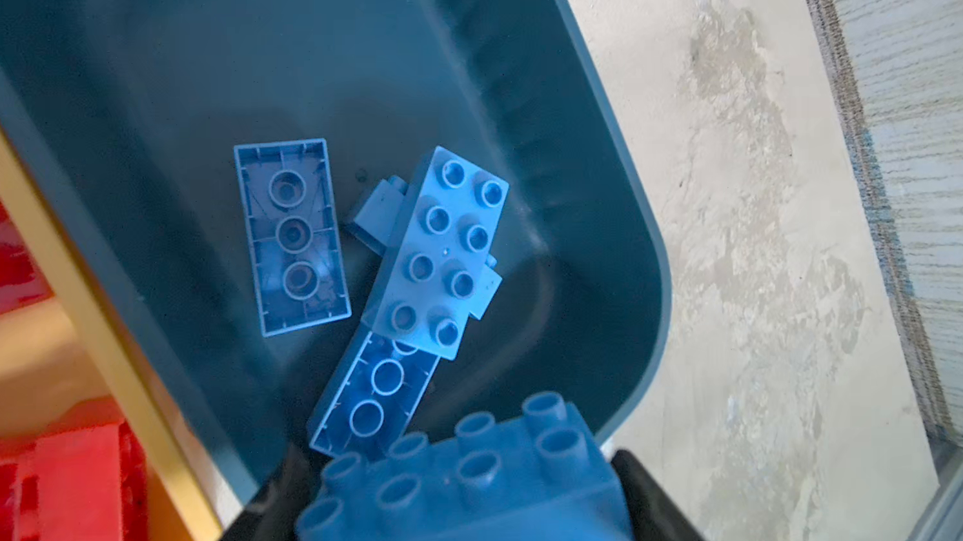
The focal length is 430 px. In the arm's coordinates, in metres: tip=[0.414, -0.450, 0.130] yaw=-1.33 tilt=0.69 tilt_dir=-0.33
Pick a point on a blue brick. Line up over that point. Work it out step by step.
Blue brick: pixel (463, 532)
Where the gripper would land: (460, 470)
Error right in the image: about -0.008 m
Error up in the image: about -0.001 m
Image right, in the arm's axes = (cos(yaw), sin(yaw)) = (cos(-1.33), sin(-1.33)) = (0.238, -0.971)
Image up, in the arm's axes = (-sin(yaw), cos(yaw)) = (0.971, 0.238)
Move = error right * image right + error up * image up = -0.008 * (0.238, -0.971) + (-0.001) * (0.971, 0.238) = (-0.003, 0.008) m
Goal = tip + move = (0.414, -0.450) + (-0.003, 0.008) = (0.411, -0.442) m
Distance to move = sqrt((-0.003)^2 + 0.008^2) = 0.009 m
Already lined up (within 0.02 m)? 0.009 < 0.02, so yes
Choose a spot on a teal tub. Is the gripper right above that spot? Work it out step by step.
Teal tub: pixel (194, 16)
Where the gripper would land: (460, 470)
Error right in the image: about -0.068 m
Error up in the image: about 0.130 m
Image right, in the arm's axes = (cos(yaw), sin(yaw)) = (cos(-1.33), sin(-1.33)) = (0.238, -0.971)
Image up, in the arm's axes = (-sin(yaw), cos(yaw)) = (0.971, 0.238)
Move = error right * image right + error up * image up = -0.068 * (0.238, -0.971) + 0.130 * (0.971, 0.238) = (0.110, 0.097) m
Goal = tip + move = (0.414, -0.450) + (0.110, 0.097) = (0.524, -0.353) m
Distance to move = sqrt(0.110^2 + 0.097^2) = 0.147 m
Lined up (within 0.02 m)? 0.147 >= 0.02, so no
